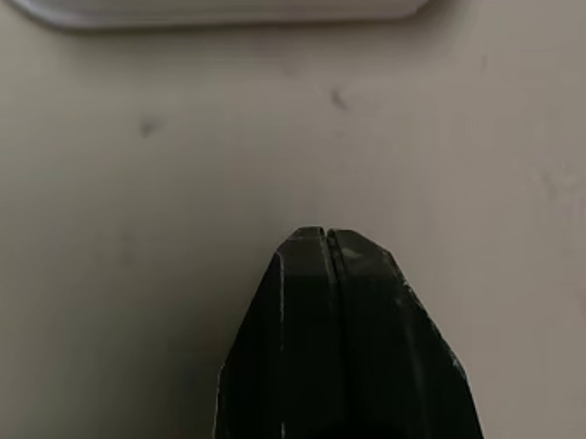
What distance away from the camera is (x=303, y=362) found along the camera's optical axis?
85 millimetres

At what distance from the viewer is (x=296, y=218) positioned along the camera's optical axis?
0.378 feet

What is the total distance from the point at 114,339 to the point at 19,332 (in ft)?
0.046

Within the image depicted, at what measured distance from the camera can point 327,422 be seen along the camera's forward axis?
7.7 cm

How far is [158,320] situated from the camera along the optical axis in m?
0.106

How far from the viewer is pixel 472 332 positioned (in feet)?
0.438

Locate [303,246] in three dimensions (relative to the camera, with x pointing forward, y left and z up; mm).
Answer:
(106, -1, -4)

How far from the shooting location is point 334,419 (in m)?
0.078

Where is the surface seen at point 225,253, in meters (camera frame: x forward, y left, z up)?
(0.109, 0.011, -0.005)

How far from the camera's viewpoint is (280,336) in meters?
0.088

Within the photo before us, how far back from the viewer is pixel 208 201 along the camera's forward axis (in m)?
0.109

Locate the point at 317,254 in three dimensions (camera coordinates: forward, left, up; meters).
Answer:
(0.103, -0.003, -0.005)

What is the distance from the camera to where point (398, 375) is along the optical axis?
84mm
